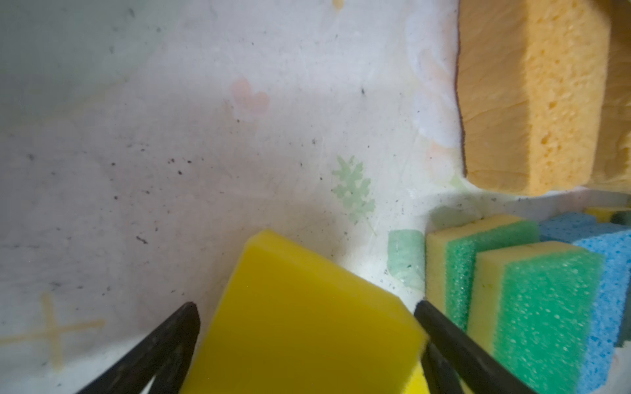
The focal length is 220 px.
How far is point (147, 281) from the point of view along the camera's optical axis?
0.315ft

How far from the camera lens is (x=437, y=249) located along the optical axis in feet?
0.419

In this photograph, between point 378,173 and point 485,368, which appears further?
point 378,173

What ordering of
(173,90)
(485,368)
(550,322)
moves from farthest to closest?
(550,322), (173,90), (485,368)

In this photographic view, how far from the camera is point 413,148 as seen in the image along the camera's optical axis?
0.126 meters

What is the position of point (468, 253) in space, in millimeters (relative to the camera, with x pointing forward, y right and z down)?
(119, 87, 32)

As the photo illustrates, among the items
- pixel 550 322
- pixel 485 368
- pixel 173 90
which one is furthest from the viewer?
pixel 550 322

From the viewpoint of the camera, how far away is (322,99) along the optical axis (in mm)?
107

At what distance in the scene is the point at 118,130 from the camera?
0.086 m

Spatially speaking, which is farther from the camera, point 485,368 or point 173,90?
point 173,90

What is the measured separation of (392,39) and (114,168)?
13.8 centimetres

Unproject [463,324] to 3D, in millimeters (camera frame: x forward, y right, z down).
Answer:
(124, 88, 71)

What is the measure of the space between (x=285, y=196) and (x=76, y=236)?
0.084 m

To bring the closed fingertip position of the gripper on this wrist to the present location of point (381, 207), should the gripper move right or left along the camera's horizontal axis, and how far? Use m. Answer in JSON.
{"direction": "right", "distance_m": 0.042}

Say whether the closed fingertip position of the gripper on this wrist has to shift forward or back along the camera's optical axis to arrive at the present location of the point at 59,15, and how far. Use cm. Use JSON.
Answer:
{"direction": "back", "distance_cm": 1.8}

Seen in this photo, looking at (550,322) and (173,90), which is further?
(550,322)

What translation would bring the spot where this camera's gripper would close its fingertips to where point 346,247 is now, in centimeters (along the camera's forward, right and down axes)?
(2.8, 2.2, -2.2)

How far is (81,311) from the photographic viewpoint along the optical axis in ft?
0.297

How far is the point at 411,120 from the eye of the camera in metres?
0.123

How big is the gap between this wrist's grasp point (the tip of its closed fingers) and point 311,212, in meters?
0.044

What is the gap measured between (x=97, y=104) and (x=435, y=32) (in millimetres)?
159

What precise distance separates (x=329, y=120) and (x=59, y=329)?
14.1cm

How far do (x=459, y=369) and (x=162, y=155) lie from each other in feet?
0.418

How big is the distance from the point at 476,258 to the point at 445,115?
0.251 ft

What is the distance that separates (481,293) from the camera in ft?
0.382

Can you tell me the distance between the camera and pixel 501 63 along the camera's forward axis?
0.342ft

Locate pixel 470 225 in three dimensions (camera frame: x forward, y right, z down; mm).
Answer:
(140, 103, 21)
